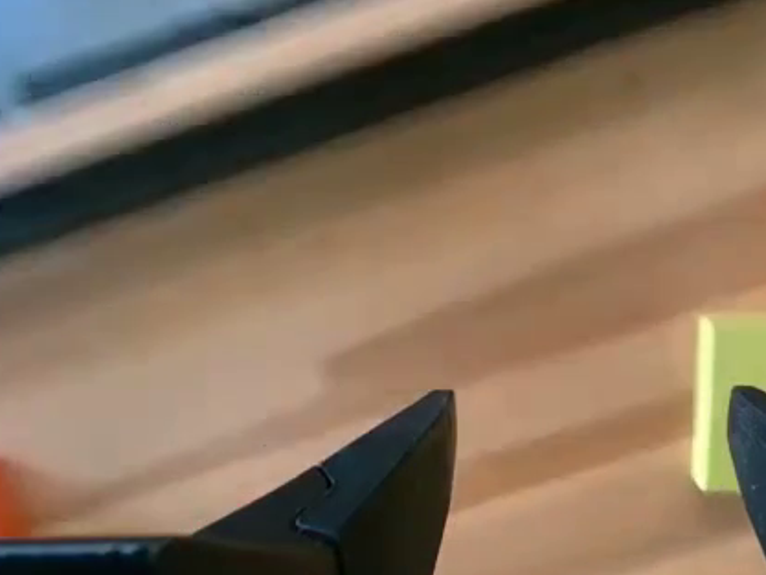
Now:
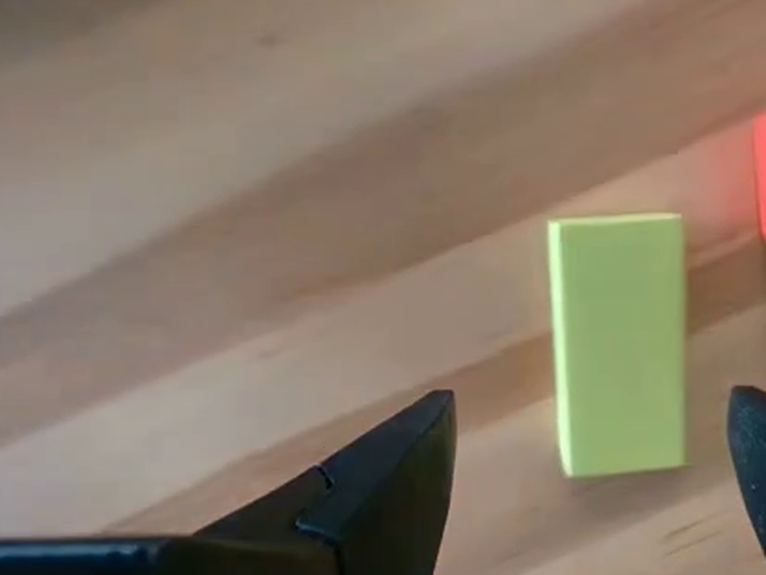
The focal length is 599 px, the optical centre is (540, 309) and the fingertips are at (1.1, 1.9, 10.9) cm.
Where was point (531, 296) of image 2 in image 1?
[683, 365]
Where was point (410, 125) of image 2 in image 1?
[614, 250]
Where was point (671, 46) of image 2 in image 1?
out of view
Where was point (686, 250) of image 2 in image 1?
out of view
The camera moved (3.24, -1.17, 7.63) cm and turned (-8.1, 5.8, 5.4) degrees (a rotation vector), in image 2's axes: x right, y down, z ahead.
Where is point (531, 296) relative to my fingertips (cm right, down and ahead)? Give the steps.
Same point in image 1: (683, 365)
Lens distortion: small
Corrected for the turn = (683, 365) rotated by (8.1, -5.8, -5.4) degrees = (621, 269)
Shift in x = 621 - 531 = 90 px
Pixels from centre = 621 - 540 = 81 px
Depth = (focal length · move right - pixels from centre · move ahead) / shift = (599 · 3.24 - 81 · 7.63) / 90 = (1940.76 - 618.03) / 90 = 1322.73 / 90 = 14.7 cm
Right of the camera = (x - centre x) · depth / focal length = (531 - 540) · 14.7 / 599 = -0.2 cm
Down from the camera = (y - centre y) · depth / focal length = (296 - 309) · 14.7 / 599 = -0.3 cm
From the fingertips = (right, down, depth) - fingertips = (-0.2, -0.3, 14.7) - (1.1, 1.9, 10.9) = (-1.3, -2.2, 3.8) cm
Would closing now pinch that exact spot? no
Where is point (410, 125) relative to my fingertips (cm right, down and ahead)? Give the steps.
Same point in image 1: (614, 250)
Lens distortion: small
Corrected for the turn = (614, 250) rotated by (8.1, -5.8, -5.4) degrees = (544, 159)
Shift in x = 544 - 410 = 134 px
Pixels from centre = 544 - 540 = 4 px
Depth = (focal length · move right - pixels from centre · move ahead) / shift = (599 · 3.24 - 4 · 7.63) / 134 = (1940.76 - 30.52) / 134 = 1910.24 / 134 = 14.3 cm
Right of the camera = (x - centre x) · depth / focal length = (410 - 540) · 14.3 / 599 = -3.1 cm
Down from the camera = (y - centre y) · depth / focal length = (125 - 309) · 14.3 / 599 = -4.4 cm
From the fingertips = (right, down, depth) - fingertips = (-3.1, -4.4, 14.3) - (1.1, 1.9, 10.9) = (-4.2, -6.3, 3.4) cm
Would closing now pinch that exact spot? no
